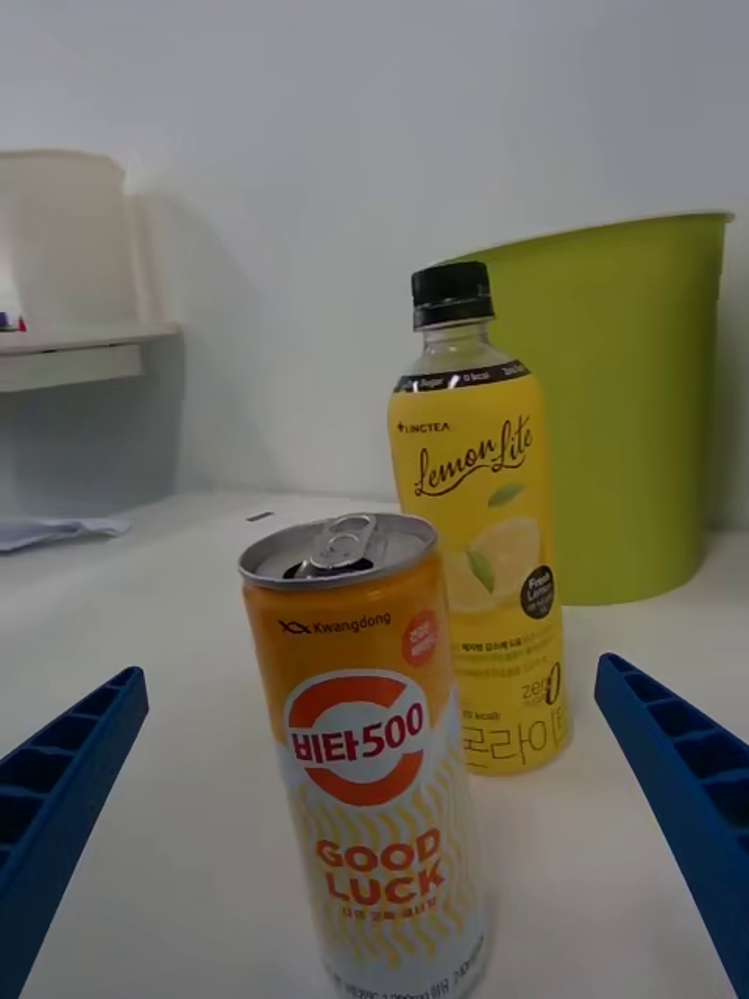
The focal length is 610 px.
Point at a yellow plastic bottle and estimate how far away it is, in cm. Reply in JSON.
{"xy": [468, 439], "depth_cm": 22.1}
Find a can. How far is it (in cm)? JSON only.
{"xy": [351, 643], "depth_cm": 13.6}
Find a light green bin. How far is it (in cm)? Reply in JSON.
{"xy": [623, 345], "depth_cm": 34.1}
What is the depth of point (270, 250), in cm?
75.3
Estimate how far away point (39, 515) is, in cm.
140.6
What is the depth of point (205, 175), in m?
0.793
